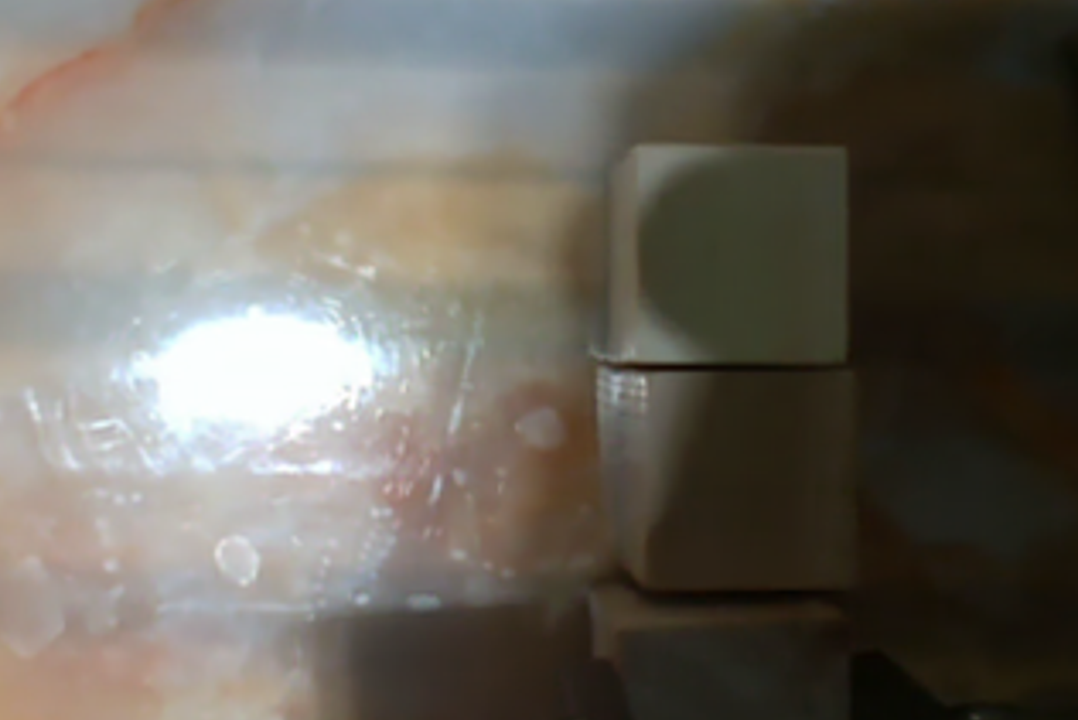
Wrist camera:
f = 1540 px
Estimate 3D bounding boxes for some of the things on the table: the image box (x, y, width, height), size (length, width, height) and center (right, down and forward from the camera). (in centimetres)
1. wooden cube: [600, 365, 256, 225]; [3.2, 2.9, 3.0]; [2.6, 1.6, 22.6] cm
2. wooden cube: [587, 584, 259, 78]; [3.1, 0.8, 3.6]; [2.2, 3.5, 22.3] cm

